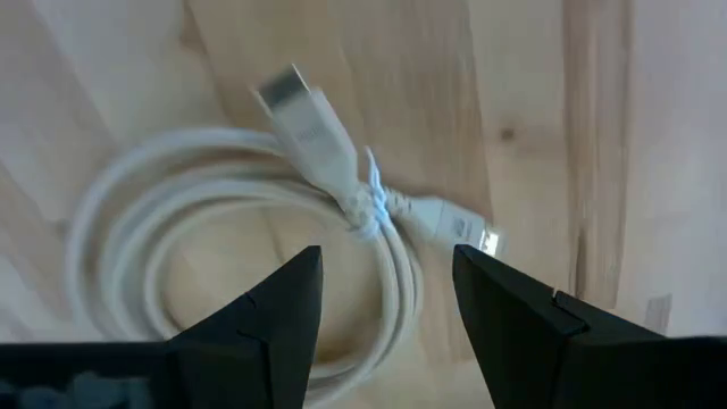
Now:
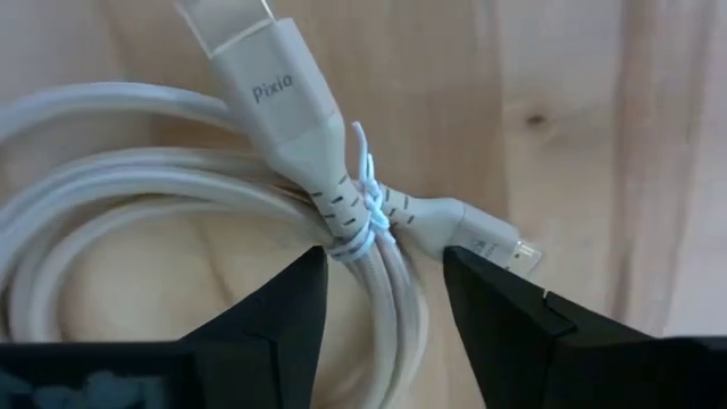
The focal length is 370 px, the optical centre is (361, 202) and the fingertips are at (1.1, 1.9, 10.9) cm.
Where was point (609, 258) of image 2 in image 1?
[569, 237]
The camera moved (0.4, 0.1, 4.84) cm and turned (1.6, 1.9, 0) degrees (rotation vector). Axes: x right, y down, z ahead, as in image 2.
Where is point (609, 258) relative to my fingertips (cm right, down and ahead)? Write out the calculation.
Match in image 1: (569, 237)
Lens distortion: small
Corrected for the turn = (569, 237) rotated by (-1.6, -1.9, 0) degrees = (554, 247)
Shift in x = 554 - 609 = -55 px
Pixels from centre = 554 - 361 = 193 px
Depth = (focal length * move right - pixels from centre * move ahead) / shift = (370 * 0.4 - 193 * 4.84) / (-55) = (148 - 934.12) / (-55) = -786.12 / (-55) = 14.3 cm
Right of the camera = (x - centre x) * depth / focal length = (609 - 361) * 14.3 / 370 = 9.6 cm
Down from the camera = (y - centre y) * depth / focal length = (258 - 202) * 14.3 / 370 = 2.2 cm
From the fingertips = (right, down, depth) - fingertips = (9.6, 2.2, 14.3) - (1.1, 1.9, 10.9) = (8.5, 0.3, 3.4) cm
Would the fingertips close on that exact spot? no
